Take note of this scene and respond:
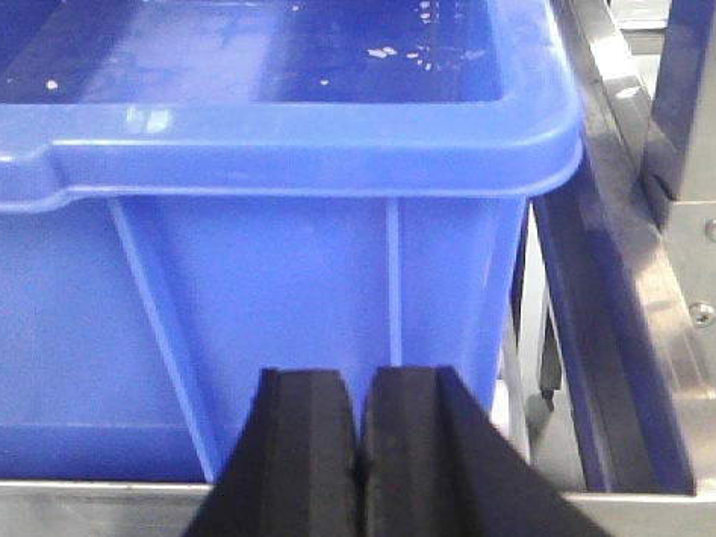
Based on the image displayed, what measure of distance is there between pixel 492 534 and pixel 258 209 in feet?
0.396

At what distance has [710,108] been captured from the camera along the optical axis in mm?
306

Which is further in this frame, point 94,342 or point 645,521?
point 645,521

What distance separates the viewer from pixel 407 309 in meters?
0.206

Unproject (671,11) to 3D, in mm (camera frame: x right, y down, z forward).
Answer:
(138, -114, 325)

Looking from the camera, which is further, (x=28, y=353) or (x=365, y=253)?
(x=28, y=353)

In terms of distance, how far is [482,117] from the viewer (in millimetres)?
161

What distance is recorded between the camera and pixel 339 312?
209 millimetres

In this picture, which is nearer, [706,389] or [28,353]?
[28,353]

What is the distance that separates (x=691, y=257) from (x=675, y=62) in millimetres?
90

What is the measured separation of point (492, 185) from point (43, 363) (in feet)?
0.490

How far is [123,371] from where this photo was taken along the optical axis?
230mm

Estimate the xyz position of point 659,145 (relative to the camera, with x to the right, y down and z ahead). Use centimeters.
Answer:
(14.0, -5.7, 34.7)

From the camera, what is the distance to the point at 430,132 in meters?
0.158

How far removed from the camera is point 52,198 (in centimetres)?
16.5

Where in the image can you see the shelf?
[698, 333]

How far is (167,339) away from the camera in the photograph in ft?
0.686

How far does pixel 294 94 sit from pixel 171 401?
294 millimetres
